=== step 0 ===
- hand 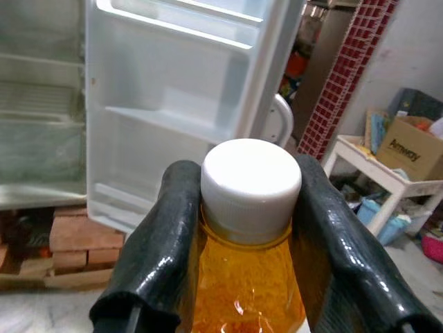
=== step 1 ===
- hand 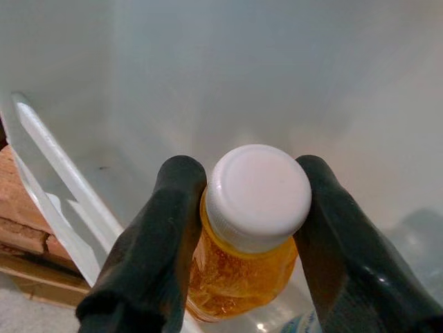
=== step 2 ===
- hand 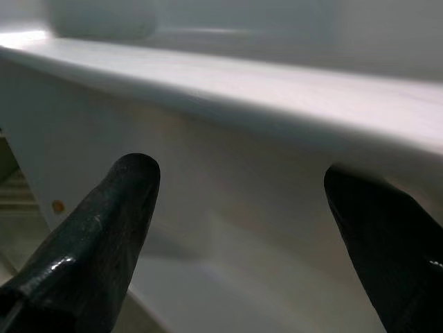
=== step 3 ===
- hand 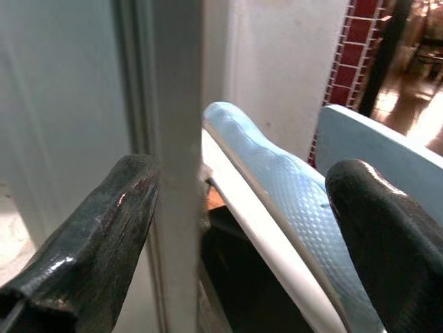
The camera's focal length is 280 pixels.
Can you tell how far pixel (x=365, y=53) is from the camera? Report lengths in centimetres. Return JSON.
{"answer_cm": 62.1}

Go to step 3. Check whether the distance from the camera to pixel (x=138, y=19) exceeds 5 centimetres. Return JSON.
{"answer": true}

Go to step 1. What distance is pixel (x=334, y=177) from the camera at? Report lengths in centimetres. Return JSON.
{"answer_cm": 8.1}

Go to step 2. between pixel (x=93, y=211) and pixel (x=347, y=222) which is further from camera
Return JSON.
{"answer": "pixel (x=347, y=222)"}

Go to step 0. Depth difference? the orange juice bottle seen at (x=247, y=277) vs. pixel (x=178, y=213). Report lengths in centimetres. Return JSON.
{"answer_cm": 2.1}

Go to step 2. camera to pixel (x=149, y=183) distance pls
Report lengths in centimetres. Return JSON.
{"answer_cm": 8.6}

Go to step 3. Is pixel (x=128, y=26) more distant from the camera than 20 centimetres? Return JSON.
{"answer": false}

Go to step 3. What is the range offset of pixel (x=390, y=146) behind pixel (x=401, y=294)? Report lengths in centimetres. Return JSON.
{"answer_cm": 42.5}

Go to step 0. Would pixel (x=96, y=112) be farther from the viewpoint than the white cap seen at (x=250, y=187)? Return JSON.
{"answer": true}

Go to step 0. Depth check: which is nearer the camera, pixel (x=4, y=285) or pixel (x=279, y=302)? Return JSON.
{"answer": "pixel (x=279, y=302)"}

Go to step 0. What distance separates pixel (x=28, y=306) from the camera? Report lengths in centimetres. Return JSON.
{"answer_cm": 82.9}

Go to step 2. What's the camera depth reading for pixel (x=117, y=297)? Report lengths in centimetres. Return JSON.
{"answer_cm": 6.9}

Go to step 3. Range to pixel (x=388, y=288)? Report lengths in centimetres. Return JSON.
{"answer_cm": 6.9}

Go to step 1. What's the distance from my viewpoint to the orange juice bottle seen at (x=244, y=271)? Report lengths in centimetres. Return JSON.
{"answer_cm": 9.0}

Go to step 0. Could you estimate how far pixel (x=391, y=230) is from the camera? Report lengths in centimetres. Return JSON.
{"answer_cm": 142.1}

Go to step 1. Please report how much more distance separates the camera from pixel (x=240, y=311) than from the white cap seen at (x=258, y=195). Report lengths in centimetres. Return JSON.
{"answer_cm": 3.5}

